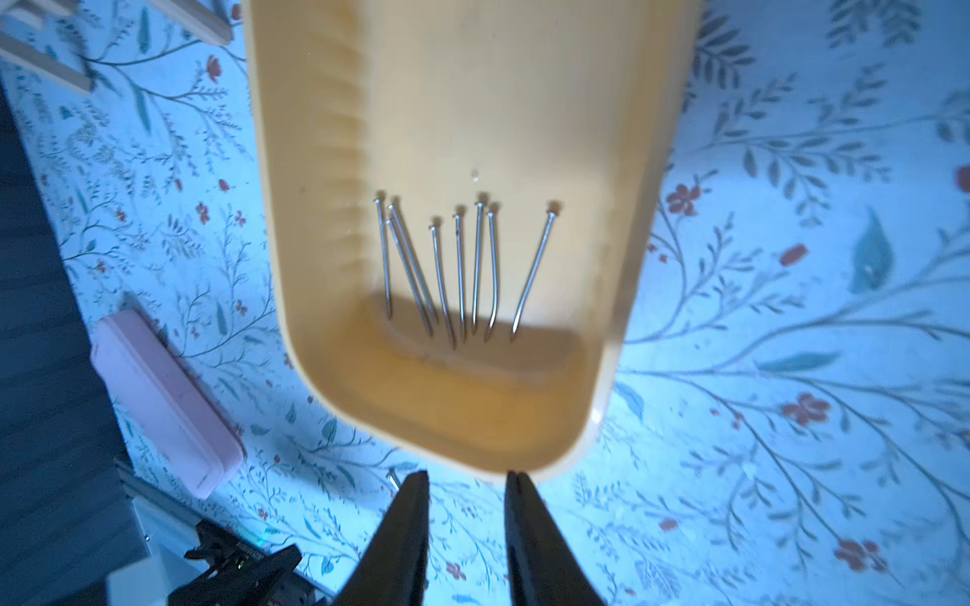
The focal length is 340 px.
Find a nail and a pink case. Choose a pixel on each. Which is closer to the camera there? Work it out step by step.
Nail: pixel (550, 219), depth ≈ 17.0 cm
Pink case: pixel (149, 384), depth ≈ 33.8 cm
Depths: 17.0 < 33.8
Closer to the camera: nail
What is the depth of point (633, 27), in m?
0.138
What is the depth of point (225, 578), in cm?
24.5
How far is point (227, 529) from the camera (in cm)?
43.3
